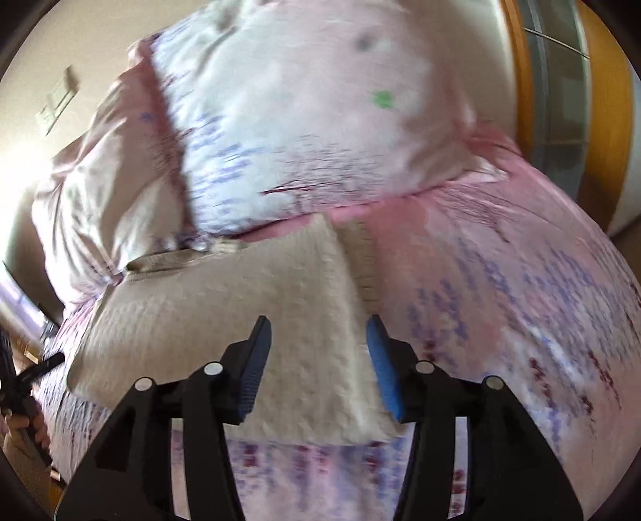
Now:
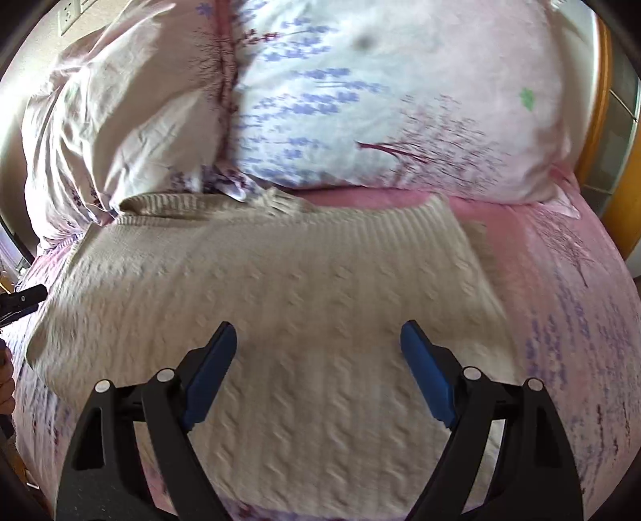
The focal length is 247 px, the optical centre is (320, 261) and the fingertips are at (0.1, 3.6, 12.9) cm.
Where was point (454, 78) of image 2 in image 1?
[309, 118]
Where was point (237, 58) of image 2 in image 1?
[177, 149]
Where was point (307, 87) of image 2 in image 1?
[220, 163]
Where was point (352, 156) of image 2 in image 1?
[260, 202]
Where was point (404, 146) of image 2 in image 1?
[291, 184]
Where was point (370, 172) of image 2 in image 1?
[276, 209]
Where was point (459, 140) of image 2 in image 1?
[330, 163]
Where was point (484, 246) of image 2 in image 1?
[356, 241]
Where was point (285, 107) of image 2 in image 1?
[211, 181]
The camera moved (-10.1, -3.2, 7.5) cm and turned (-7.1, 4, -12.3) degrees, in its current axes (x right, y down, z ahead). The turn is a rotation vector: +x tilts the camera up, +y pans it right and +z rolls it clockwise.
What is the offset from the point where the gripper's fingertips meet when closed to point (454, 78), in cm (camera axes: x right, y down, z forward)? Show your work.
Same point in image 1: (309, 118)
Lens distortion: too large to triangulate
Estimated depth ≈ 13.6 cm
Right of the camera ≈ 10.9 cm
Down from the camera ≈ -14.9 cm
Offset = (right, down, depth) - fingertips = (10.9, -14.9, 13.6) - (0.1, 3.6, 12.9) = (10.8, -18.5, 0.7) cm
Between the fingers? no
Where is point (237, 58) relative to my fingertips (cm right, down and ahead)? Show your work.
Same point in image 1: (177, 149)
Lens distortion: too large to triangulate
Estimated depth ≈ 17.9 cm
Right of the camera ≈ -8.6 cm
Down from the camera ≈ -21.1 cm
Offset = (right, down, depth) - fingertips = (-8.6, -21.1, 17.9) - (0.1, 3.6, 12.9) = (-8.7, -24.7, 5.0) cm
Between the fingers? no
